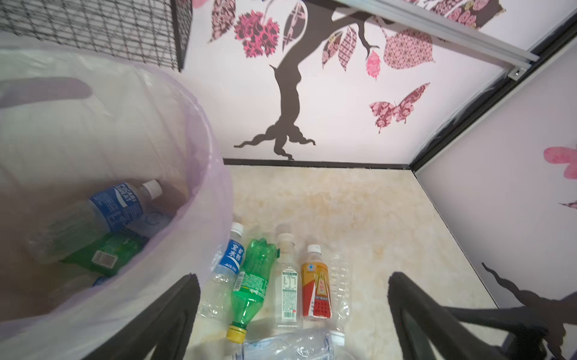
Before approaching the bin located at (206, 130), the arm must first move 88 millimeters left and 28 millimeters up.
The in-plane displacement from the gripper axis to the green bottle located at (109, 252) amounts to 287 millimeters left and 163 millimeters down.
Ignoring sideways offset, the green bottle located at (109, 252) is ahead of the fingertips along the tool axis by 173 millimeters.
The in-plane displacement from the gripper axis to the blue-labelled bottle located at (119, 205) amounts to 266 millimeters left and 98 millimeters down.
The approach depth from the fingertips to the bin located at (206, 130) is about 148 millimeters.
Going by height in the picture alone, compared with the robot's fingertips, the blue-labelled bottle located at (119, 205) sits higher.
